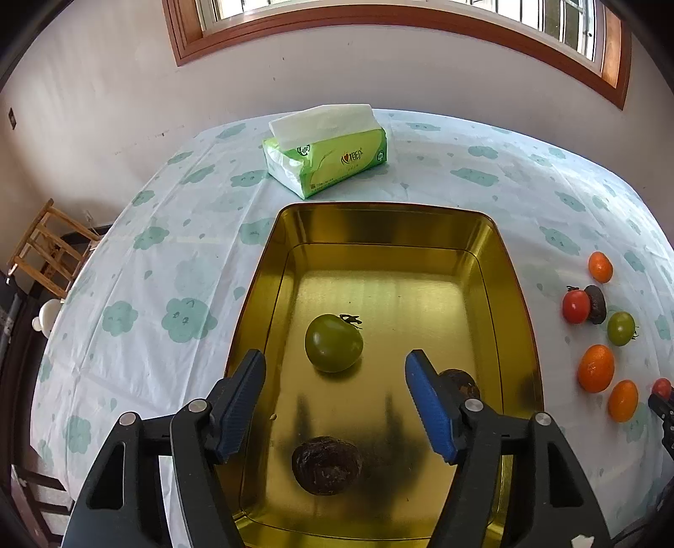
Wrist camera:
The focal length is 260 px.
<question>Quick one: the dark brown fruit at (326, 465) or the green tomato at (333, 345), which is farther out from the camera?
1. the dark brown fruit 2. the green tomato</question>
<answer>2. the green tomato</answer>
<question>open gripper how much for the green tomato at (333, 345)?
1. 0.148 m 2. 0.073 m 3. 0.036 m</question>
<answer>3. 0.036 m</answer>
